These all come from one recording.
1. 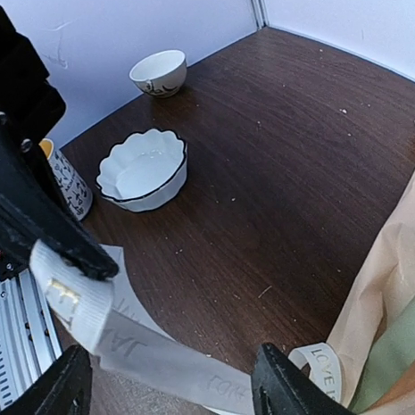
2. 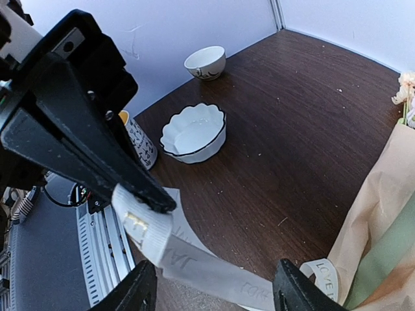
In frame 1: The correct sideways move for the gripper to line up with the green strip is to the right.
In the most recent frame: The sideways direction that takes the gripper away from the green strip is left.
